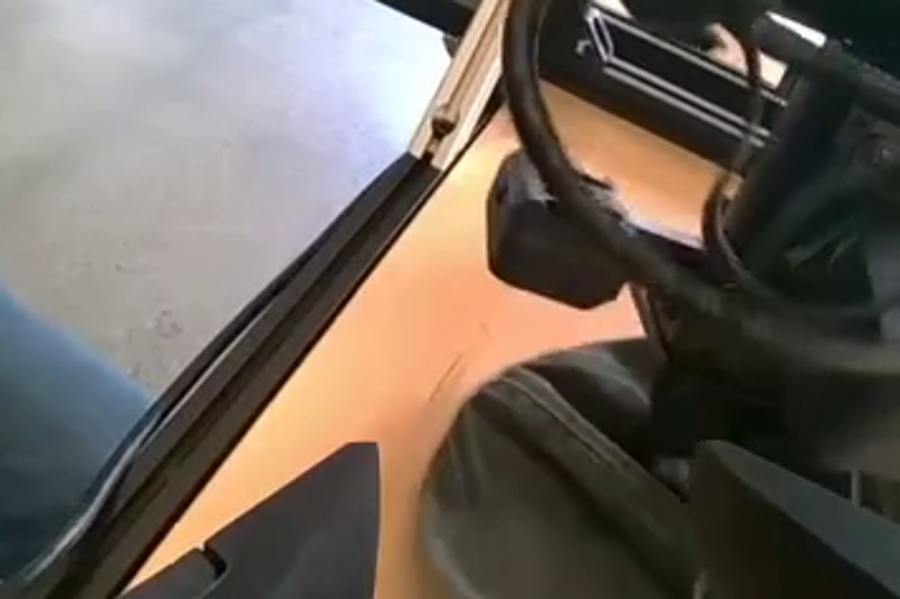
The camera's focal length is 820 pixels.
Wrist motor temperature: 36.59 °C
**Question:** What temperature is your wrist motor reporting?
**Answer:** 36.59 °C

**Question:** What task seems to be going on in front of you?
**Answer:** Unclear, maybe working inside a vehicle

**Question:** I need the offset from my fingertips to the spot at (x=661, y=537) along my own left/right, up/down and forward/back axes. (Unit: centimetres)
**Answer:** 4.7 centimetres right, 9.3 centimetres down, 11.9 centimetres forward

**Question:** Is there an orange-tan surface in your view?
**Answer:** Yes, there is

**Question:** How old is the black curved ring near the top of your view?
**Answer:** I can't tell its age from a photo.

